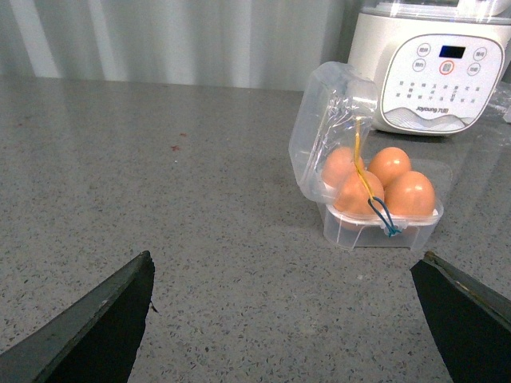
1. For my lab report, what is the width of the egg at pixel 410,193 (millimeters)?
38 mm
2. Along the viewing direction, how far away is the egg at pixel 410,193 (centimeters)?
25 cm
